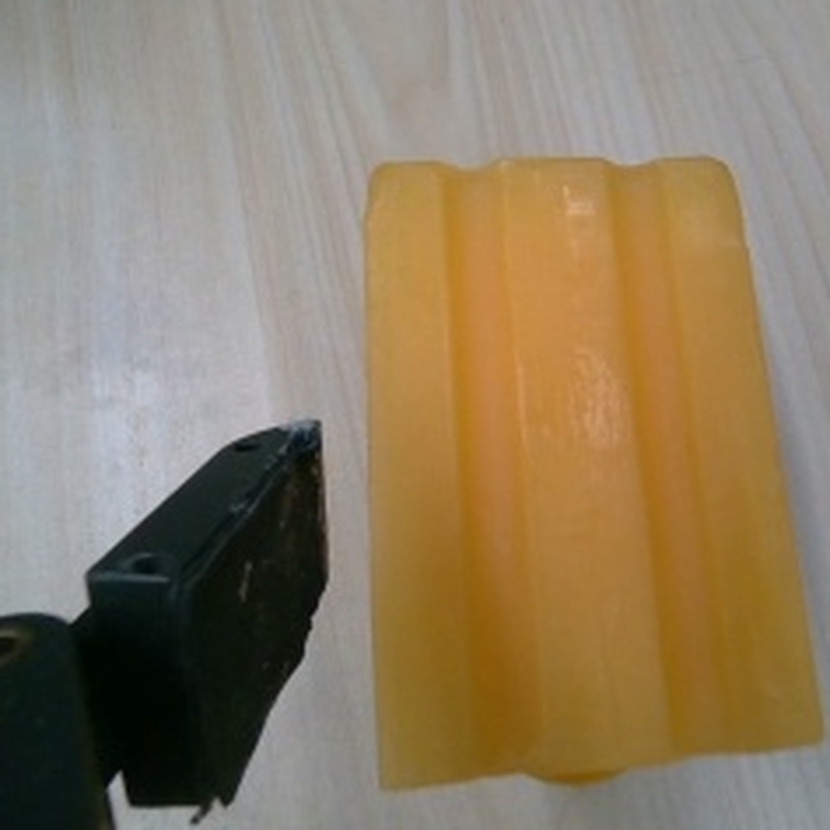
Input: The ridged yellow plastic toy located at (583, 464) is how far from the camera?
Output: ~129 millimetres
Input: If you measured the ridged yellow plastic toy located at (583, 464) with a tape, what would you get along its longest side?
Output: ~108 millimetres
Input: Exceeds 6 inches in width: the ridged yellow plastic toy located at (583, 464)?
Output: No
